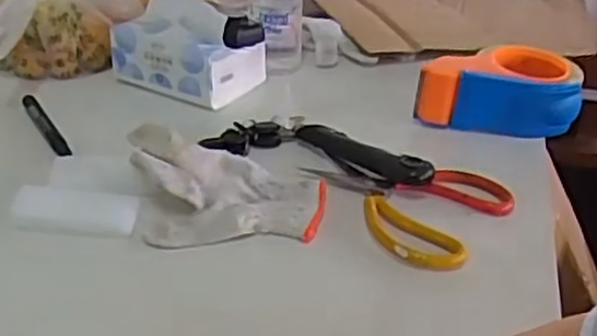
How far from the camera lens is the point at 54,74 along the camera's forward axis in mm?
822

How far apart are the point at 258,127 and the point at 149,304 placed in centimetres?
25.0

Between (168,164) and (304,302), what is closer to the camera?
(304,302)

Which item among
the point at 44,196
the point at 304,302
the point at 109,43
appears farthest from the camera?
the point at 109,43

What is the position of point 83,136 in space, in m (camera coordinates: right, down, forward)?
(-0.199, -0.029, 0.701)

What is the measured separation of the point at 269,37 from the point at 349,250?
35.0cm

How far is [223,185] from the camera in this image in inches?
24.64

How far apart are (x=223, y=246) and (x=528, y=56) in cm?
40.0

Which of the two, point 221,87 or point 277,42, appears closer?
point 221,87

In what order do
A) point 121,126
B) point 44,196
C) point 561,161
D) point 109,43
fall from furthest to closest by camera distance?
point 561,161, point 109,43, point 121,126, point 44,196

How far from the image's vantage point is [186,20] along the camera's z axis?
2.603 feet

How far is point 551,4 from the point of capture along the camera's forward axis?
3.583ft

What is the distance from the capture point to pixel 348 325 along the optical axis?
521 mm

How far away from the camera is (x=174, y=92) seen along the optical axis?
79.0 cm

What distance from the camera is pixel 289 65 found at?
883 millimetres

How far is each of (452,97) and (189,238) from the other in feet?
0.98

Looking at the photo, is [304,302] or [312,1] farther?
[312,1]

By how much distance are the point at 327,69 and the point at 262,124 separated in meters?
0.18

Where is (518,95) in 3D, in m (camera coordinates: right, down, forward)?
(0.211, -0.069, 0.721)

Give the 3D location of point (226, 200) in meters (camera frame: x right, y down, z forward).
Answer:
(-0.058, 0.027, 0.617)

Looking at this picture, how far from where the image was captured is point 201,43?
762 mm

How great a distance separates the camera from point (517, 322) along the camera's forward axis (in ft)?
1.70
